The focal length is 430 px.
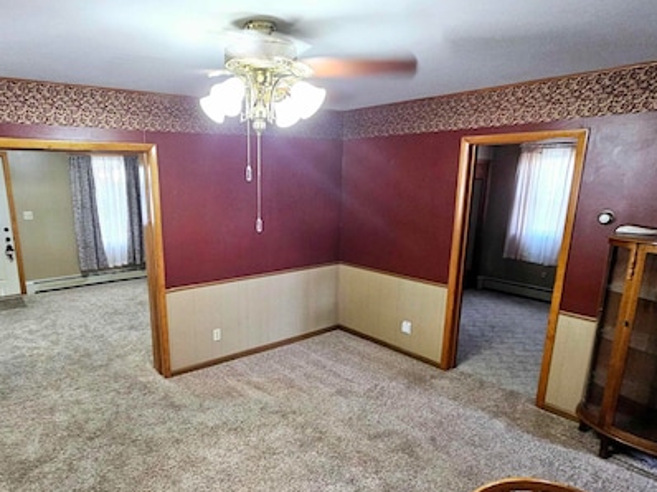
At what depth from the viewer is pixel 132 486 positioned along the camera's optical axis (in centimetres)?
228

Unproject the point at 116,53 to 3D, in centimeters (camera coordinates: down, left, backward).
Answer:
(-102, 115, -221)

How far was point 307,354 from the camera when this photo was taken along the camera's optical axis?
4.32 metres

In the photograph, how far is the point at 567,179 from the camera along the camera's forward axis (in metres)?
6.20

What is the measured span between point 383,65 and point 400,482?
2.43 metres

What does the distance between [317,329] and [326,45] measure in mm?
3289

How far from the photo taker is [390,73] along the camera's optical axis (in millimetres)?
2821

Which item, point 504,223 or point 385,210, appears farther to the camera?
point 504,223

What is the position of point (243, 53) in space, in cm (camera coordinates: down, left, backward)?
(-80, 37, -181)

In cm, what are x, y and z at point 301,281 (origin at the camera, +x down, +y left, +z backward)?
(40, 33, -461)

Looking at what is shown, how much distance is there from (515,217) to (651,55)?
4.24 meters

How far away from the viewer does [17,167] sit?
586cm

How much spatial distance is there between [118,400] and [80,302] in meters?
3.16

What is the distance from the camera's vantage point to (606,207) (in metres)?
3.16

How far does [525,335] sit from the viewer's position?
17.0ft

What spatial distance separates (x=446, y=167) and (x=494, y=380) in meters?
1.92

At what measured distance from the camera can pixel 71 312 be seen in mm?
5251

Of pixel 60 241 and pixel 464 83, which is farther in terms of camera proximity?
pixel 60 241

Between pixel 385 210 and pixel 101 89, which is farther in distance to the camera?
pixel 385 210

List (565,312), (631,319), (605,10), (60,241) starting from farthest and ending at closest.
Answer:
(60,241), (565,312), (631,319), (605,10)

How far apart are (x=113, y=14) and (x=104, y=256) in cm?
601

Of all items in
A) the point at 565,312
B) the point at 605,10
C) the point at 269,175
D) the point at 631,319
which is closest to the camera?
the point at 605,10

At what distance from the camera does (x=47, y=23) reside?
173cm
